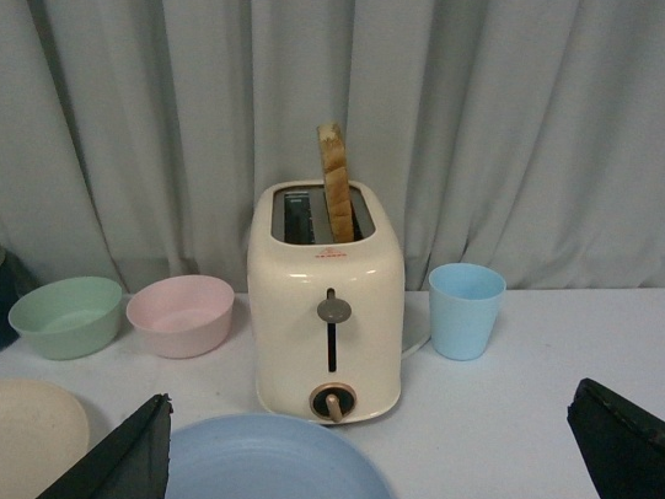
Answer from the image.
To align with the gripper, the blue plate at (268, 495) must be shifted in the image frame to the right.
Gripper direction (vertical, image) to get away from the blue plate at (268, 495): up.
